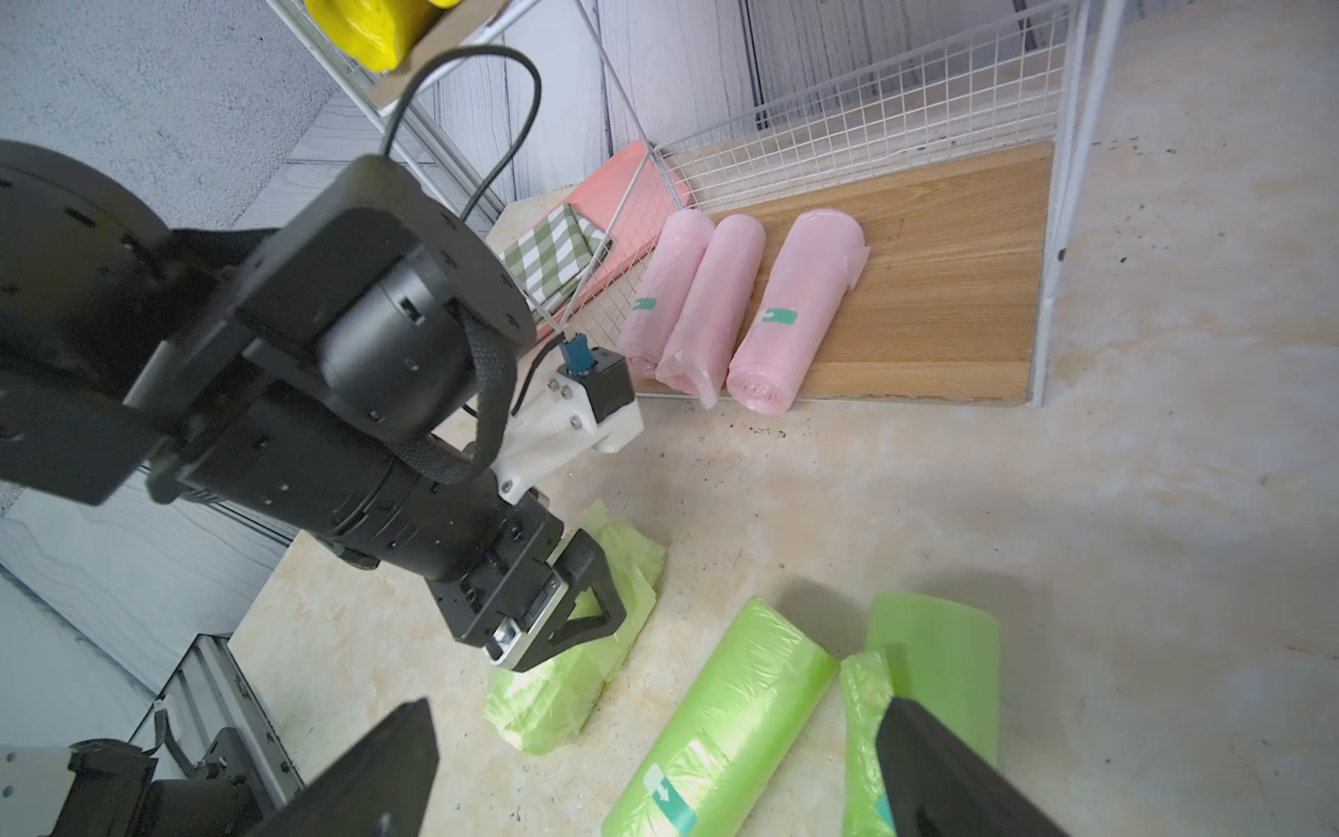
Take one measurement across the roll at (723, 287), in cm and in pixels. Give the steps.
Real size ≈ 13.7 cm
Endpoints: (684, 392), (750, 216)
Size in pixels = sqrt((750 - 684)^2 + (392 - 216)^2) = 188 px
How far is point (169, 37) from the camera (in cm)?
51.2
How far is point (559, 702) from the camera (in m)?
0.265
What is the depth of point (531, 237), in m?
0.611
